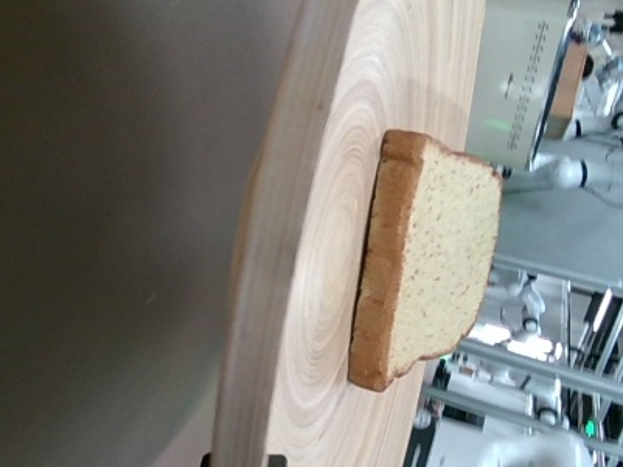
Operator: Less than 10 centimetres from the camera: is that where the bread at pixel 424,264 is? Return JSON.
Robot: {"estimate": false}
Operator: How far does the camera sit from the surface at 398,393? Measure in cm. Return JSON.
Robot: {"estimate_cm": 31.6}
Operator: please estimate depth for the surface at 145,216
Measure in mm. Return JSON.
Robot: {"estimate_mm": 284}
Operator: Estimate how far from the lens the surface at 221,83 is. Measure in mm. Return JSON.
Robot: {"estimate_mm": 325}
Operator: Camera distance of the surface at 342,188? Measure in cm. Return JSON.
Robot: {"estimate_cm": 19.3}
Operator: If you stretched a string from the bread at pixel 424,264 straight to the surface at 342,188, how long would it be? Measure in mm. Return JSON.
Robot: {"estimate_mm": 71}
